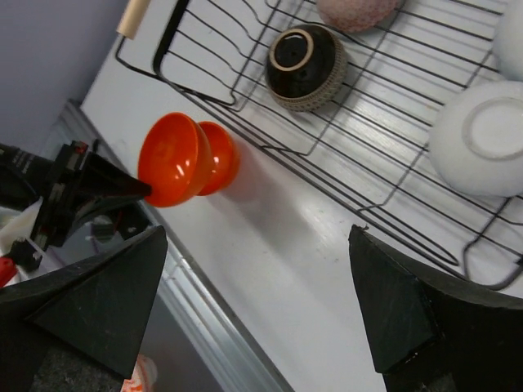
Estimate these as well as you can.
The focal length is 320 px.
**I'm curious how wide the dark patterned bowl at pixel 306,69 is. Give it in millimeters. Number only.**
101

**Tell me how far into the scene the orange bowl at pixel 175,162 sits, measured from the camera. Give it in millimeters. Number only.**
409

**farther from camera: the rack at pixel 360,149 or the white bowl at pixel 476,132?**
rack

**Estimate how far from the lens the dark patterned bowl at pixel 306,69 is. Give it in millimeters. Number only.**
377

